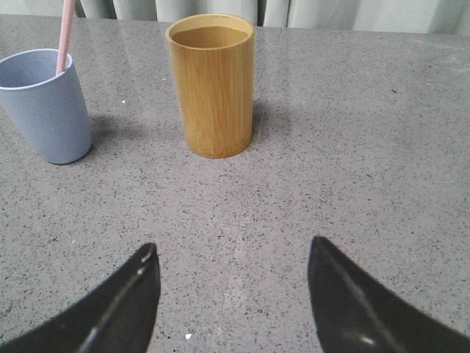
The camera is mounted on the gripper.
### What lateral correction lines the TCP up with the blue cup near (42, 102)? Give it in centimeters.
left: 17.7 centimeters

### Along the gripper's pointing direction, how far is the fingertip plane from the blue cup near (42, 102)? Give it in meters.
approximately 0.232 meters

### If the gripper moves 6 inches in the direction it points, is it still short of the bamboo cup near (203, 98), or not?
yes

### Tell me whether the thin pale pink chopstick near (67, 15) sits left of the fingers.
yes

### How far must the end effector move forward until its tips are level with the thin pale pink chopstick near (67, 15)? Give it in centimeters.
approximately 23.6 centimeters

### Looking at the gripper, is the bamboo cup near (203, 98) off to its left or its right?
left

